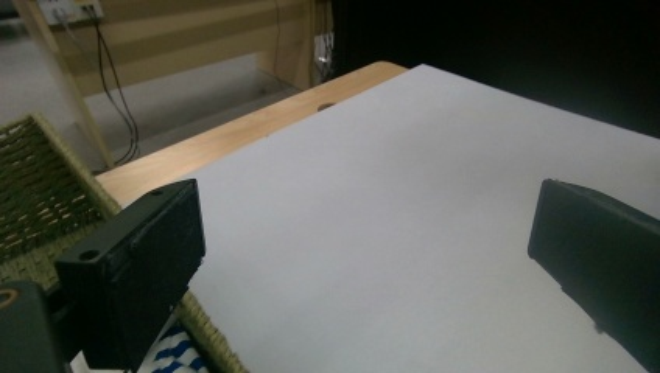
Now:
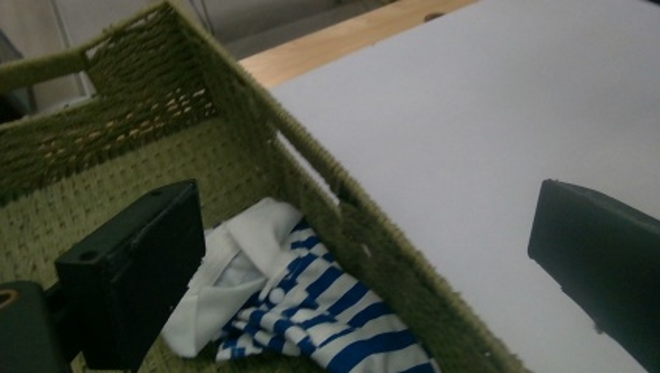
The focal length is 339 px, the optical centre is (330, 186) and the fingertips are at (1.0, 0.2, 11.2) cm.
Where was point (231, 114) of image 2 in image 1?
[108, 218]
